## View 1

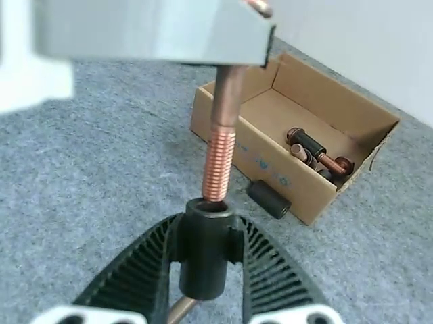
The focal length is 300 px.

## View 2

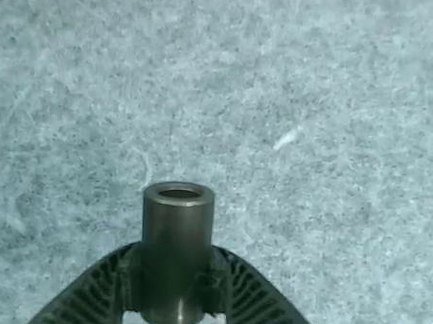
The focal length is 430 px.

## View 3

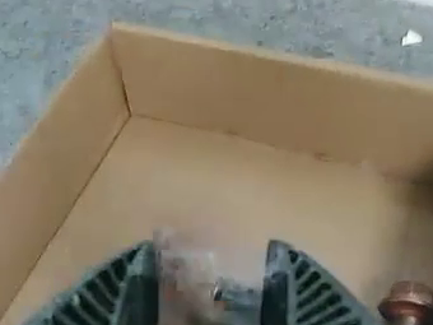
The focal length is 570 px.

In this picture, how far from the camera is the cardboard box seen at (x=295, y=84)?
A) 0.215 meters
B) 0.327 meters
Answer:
A)
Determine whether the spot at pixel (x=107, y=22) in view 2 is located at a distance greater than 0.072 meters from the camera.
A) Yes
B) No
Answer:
A)
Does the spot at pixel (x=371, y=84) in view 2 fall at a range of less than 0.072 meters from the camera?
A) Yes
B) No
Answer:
B)
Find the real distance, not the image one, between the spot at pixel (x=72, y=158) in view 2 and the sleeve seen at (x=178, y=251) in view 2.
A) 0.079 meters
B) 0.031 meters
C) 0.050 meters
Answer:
A)
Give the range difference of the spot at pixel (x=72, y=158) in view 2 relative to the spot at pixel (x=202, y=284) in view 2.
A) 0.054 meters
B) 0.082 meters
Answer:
A)
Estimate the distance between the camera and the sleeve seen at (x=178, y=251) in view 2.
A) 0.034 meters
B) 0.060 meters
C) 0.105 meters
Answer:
C)
